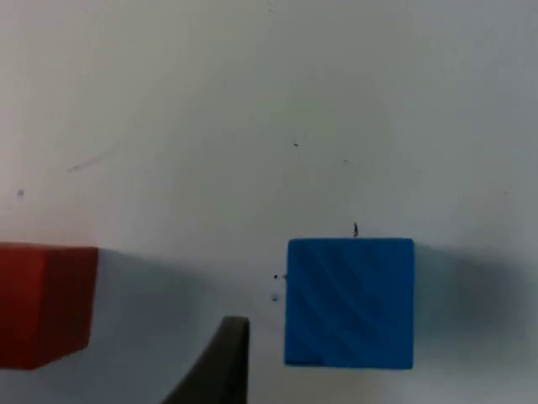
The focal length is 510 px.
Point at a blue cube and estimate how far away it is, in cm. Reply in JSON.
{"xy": [350, 285], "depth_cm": 20.5}
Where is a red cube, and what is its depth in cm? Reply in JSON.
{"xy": [47, 281], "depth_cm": 22.5}
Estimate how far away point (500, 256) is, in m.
0.250
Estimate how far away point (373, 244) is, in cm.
20.6
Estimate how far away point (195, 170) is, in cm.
27.4
